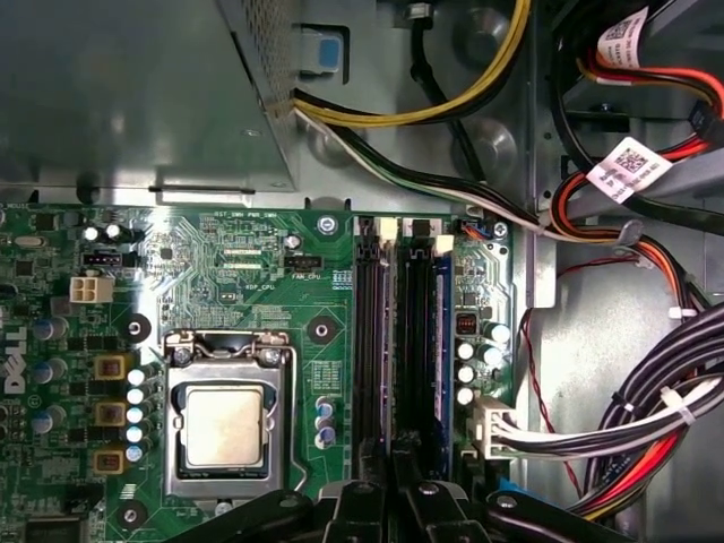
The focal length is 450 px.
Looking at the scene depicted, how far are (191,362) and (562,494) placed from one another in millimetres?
177

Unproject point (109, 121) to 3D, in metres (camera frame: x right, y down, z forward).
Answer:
(-0.062, -0.039, 0.110)

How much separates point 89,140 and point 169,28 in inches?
2.91

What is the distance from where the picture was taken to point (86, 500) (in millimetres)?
177

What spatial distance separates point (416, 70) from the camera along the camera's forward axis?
199 mm

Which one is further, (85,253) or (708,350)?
(85,253)

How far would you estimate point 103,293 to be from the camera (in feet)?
0.572

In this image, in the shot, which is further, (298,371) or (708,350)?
(298,371)

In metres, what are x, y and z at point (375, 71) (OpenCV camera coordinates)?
(0.006, -0.092, 0.200)

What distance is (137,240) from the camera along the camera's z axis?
0.181m

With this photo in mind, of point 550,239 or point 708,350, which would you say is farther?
point 550,239

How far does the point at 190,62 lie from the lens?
80 mm

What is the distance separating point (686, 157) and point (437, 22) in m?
0.124

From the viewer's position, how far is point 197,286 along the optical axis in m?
0.182

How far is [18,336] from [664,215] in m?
0.234

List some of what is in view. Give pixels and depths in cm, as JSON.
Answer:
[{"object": "processor socket", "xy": [222, 423], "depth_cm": 17.6}, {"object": "grey power supply box", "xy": [125, 91], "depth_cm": 9.2}, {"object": "green motherboard", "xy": [259, 283], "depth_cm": 18.4}]

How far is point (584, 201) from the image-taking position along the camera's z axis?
0.530 ft

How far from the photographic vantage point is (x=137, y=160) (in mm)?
145
